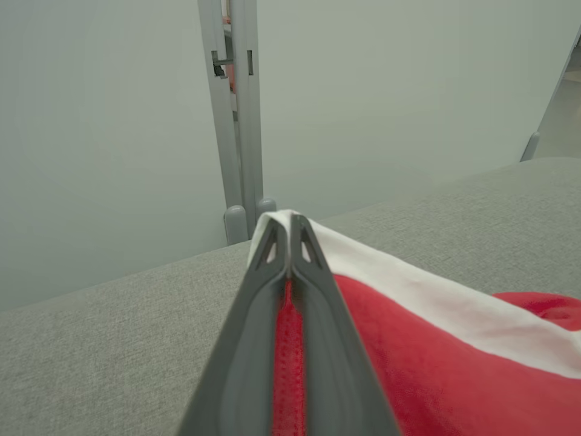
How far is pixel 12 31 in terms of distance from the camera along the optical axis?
0.297 meters

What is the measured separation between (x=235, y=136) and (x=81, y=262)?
32.6 centimetres

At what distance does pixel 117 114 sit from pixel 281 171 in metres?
0.284

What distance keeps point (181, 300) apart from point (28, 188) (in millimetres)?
339

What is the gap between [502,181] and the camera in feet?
1.298

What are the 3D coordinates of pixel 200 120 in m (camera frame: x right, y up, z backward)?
(-0.138, 0.150, -0.446)

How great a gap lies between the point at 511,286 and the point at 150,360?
255mm

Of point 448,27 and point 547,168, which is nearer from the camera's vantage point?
point 547,168

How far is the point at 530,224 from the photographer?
0.981 feet

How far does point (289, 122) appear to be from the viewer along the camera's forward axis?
514mm

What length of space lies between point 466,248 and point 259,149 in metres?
0.359

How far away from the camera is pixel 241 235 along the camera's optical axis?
570mm

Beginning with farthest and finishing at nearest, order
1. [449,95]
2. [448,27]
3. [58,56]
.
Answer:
[449,95], [448,27], [58,56]

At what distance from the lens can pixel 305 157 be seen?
567 millimetres

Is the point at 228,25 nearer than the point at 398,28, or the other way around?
the point at 228,25

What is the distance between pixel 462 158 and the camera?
0.794 metres

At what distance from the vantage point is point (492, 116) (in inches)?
30.55

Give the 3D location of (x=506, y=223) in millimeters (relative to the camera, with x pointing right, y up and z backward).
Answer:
(217, -5, -301)

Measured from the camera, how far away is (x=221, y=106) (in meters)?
0.450

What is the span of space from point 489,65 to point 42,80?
0.859 m

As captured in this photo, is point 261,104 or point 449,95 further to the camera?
point 449,95

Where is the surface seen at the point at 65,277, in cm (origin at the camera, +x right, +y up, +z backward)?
(-36.8, -9.8, -46.3)

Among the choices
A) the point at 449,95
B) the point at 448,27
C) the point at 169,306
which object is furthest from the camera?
the point at 449,95
